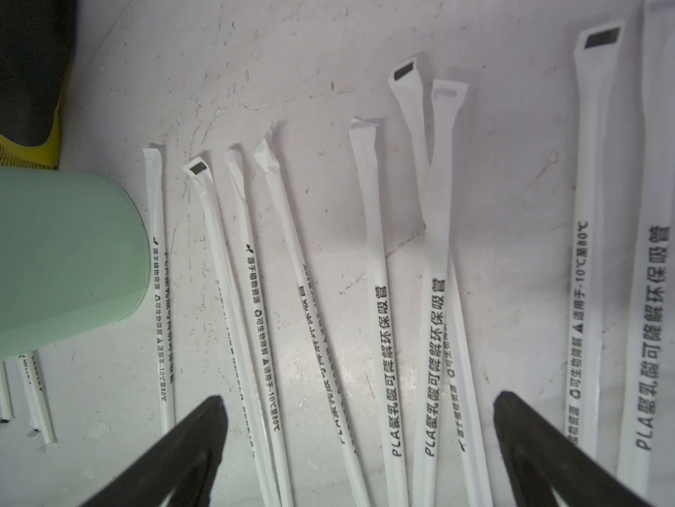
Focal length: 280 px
Question: how much further does the gripper need to advance to be level with the cup near (x=46, y=264)
A. 15.7 in B. 2.6 in C. 8.6 in D. 4.7 in
Answer: B. 2.6 in

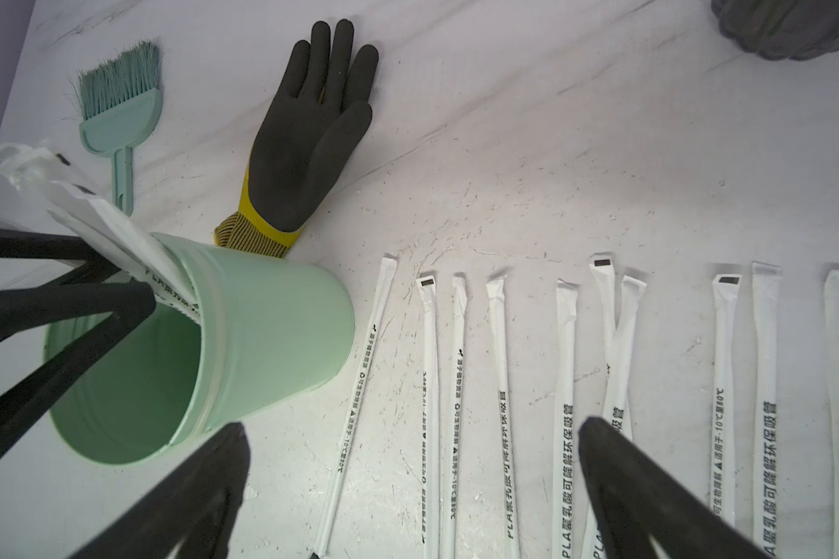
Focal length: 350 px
Question: how much further does the gripper need to advance to be level with the mint-green cup near (x=268, y=334)
A. 6.5 in B. 3.5 in
Answer: B. 3.5 in

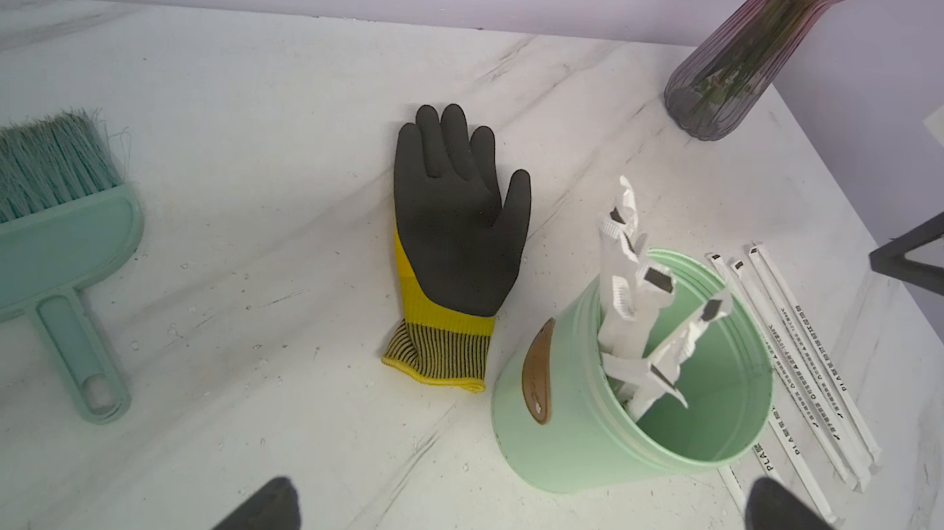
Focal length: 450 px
Question: how much further does the gripper need to advance to be level with the teal hand brush near (x=17, y=242)
A. 2.3 in B. 4.0 in C. 6.9 in D. 1.3 in
Answer: C. 6.9 in

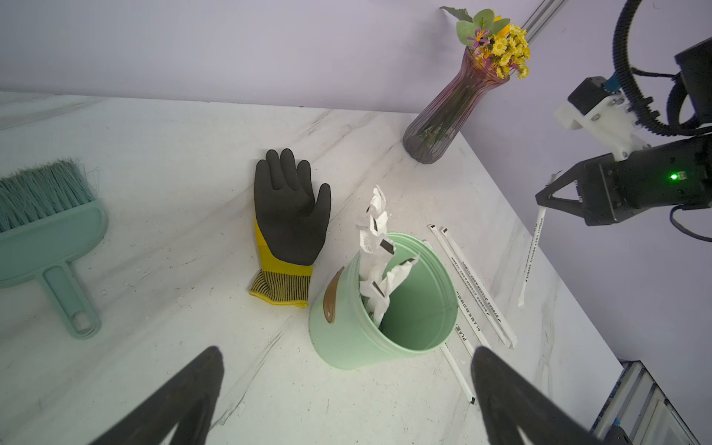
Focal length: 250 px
Question: how much further does the gripper need to advance to be level with the black-and-yellow glove near (x=288, y=216)
A. 1.5 in B. 2.9 in C. 10.6 in D. 5.5 in
Answer: C. 10.6 in

